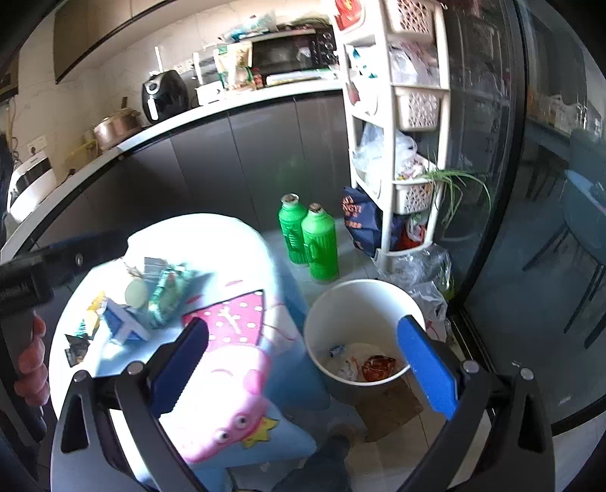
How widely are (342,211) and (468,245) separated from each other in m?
0.782

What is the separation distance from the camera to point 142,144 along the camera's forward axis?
2.863 ft

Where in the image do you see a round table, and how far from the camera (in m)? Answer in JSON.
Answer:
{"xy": [235, 246], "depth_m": 0.395}

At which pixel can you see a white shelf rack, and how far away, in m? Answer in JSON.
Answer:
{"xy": [386, 151], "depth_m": 0.576}

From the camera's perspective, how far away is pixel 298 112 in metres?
0.922

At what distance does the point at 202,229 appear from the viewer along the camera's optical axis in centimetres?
45.7

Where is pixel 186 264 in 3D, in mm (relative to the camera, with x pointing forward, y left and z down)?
(382, 210, 23)

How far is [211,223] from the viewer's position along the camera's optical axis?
468 millimetres

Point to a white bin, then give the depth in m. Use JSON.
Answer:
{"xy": [360, 302], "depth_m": 0.446}

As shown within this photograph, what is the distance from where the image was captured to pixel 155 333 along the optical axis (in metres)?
0.275

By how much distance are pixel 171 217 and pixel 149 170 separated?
296mm

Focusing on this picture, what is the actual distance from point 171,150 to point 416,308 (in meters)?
1.170

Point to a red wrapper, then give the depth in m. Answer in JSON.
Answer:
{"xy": [378, 367], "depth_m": 0.475}

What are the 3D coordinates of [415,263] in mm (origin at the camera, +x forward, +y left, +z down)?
(713, -371, 41)

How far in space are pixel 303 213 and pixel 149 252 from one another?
645 millimetres

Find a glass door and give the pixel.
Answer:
(511, 189)

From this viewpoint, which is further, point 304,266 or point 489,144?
point 304,266

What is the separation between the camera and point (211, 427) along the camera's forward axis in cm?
17.6

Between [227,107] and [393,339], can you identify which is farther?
[227,107]

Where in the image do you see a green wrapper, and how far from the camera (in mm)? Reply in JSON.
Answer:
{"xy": [166, 291], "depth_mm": 287}

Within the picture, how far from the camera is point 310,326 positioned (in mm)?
376

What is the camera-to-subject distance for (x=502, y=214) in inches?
18.38

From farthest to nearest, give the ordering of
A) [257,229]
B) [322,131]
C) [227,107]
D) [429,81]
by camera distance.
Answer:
[257,229] → [322,131] → [227,107] → [429,81]
